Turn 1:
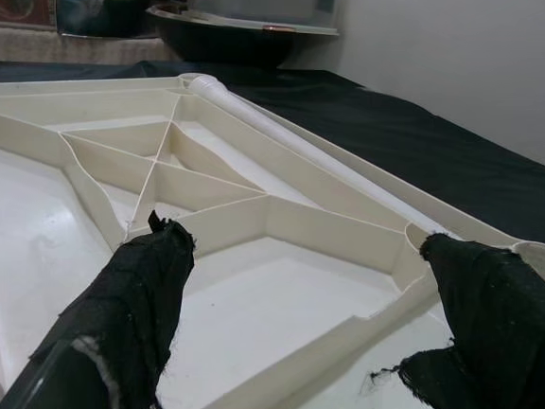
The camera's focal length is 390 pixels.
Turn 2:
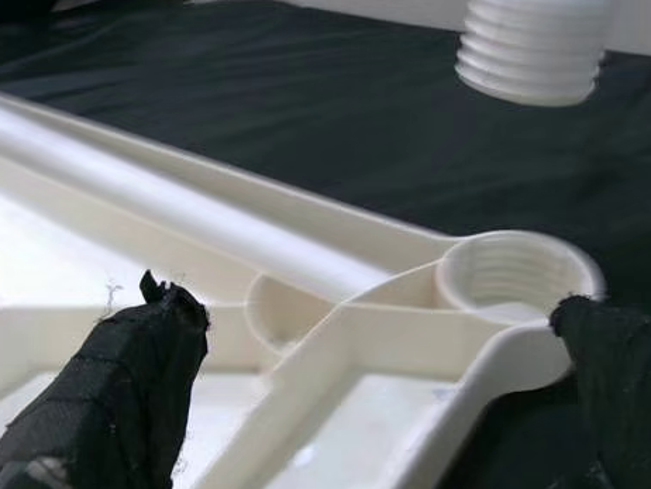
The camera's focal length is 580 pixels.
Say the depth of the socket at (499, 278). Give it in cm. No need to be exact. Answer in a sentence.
I'd say 22 cm.
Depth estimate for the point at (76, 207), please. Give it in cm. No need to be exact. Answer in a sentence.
The depth is 33 cm.
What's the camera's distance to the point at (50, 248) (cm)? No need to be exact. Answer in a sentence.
The camera is 31 cm from the point at (50, 248).
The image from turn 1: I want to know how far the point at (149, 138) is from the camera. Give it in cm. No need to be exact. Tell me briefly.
Roughly 37 cm from the viewpoint.
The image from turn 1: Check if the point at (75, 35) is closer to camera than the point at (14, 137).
nope
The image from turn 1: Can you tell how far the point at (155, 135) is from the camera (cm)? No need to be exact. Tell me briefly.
Maybe 37 cm.
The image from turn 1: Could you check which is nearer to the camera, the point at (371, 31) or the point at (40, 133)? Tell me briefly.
The point at (40, 133).
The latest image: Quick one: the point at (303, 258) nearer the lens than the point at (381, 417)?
nope
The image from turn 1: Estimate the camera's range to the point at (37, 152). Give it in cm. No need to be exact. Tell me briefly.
32 cm from the camera.
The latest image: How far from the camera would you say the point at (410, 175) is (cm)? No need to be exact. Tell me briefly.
Maybe 35 cm.
